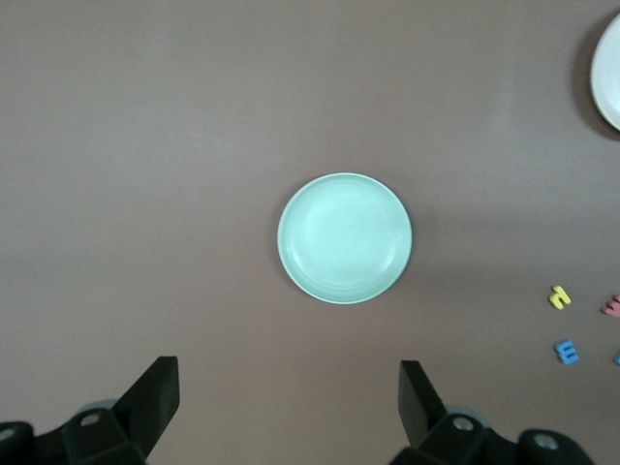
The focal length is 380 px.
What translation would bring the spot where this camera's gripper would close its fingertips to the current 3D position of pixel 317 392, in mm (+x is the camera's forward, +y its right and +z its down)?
(462, 17, 199)

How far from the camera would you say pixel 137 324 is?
611 millimetres

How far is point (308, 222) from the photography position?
58.1 centimetres

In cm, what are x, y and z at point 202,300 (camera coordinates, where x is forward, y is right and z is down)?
(60.5, -17.7, 10.3)

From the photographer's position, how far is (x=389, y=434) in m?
0.635

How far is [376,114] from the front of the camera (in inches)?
22.15

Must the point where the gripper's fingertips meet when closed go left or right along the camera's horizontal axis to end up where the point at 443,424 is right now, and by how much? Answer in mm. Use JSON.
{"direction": "right", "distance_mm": 47}

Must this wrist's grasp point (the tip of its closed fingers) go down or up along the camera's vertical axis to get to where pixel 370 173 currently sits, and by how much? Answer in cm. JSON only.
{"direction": "up", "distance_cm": 15.8}

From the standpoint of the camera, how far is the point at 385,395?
625mm

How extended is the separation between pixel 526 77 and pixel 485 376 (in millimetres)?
476

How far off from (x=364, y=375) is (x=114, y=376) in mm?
418

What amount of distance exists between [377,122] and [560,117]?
0.277 metres

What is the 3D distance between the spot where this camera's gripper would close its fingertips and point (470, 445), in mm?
86

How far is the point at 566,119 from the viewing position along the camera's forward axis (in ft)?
1.845

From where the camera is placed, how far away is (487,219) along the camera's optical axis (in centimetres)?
58.4

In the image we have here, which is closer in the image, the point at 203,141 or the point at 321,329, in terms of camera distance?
the point at 203,141

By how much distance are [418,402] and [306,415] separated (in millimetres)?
569

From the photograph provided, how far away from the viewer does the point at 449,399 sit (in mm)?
625

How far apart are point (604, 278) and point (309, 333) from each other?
0.483 m

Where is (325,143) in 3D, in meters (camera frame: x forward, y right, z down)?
(0.569, 0.020, -0.141)

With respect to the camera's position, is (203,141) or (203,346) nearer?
(203,141)

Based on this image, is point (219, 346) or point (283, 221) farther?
point (219, 346)

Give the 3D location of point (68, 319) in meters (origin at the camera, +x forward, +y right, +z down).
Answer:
(0.610, -0.401, 0.135)

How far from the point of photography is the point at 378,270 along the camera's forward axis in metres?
0.582

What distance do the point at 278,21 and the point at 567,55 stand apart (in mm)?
428
